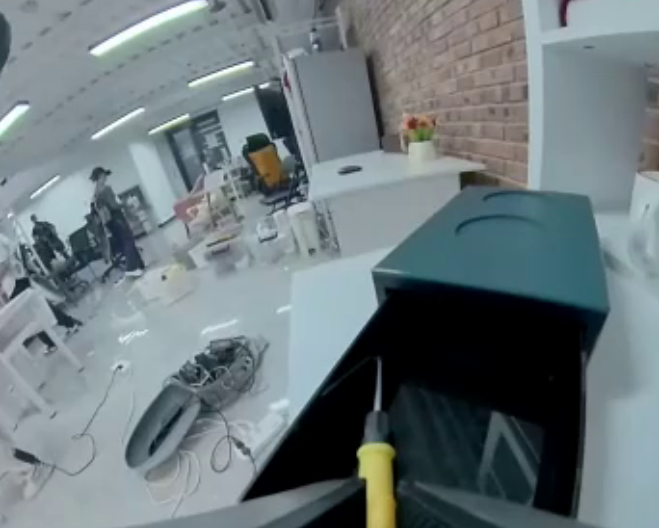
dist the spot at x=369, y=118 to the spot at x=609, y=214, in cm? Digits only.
207.7
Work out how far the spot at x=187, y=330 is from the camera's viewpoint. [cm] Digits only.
201.0
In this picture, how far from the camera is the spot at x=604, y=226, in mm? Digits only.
302
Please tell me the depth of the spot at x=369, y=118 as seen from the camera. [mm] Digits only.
2150
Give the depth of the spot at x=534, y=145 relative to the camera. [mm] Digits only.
339
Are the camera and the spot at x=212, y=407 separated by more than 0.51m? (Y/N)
Y
